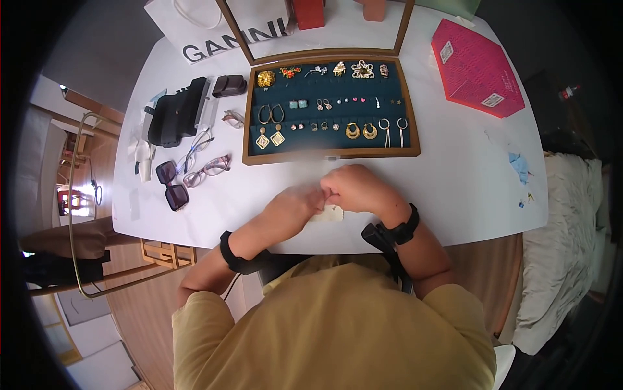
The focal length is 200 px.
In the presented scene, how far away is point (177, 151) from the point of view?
1.377 ft

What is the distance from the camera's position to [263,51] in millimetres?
400

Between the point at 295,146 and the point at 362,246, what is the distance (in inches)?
9.28

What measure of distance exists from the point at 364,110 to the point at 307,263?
368 mm

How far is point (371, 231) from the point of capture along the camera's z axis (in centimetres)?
33.2

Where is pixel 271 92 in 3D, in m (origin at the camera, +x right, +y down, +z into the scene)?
(-0.107, -0.228, 0.382)

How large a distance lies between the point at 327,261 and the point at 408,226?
224mm

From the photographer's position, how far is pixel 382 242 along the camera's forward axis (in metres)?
0.330

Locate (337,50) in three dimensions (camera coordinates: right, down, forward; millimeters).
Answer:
(38, -328, 355)

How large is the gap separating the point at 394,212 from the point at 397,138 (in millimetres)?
170

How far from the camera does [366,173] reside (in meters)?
0.308

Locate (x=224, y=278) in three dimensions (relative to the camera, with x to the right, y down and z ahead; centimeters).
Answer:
(-16.7, 14.2, 29.8)

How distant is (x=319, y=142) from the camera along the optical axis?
37.7 centimetres

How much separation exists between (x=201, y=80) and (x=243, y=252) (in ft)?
1.493

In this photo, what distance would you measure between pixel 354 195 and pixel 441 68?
436 mm

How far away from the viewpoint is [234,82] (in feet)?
1.227

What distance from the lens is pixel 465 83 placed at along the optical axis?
0.283 m

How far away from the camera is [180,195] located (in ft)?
1.328
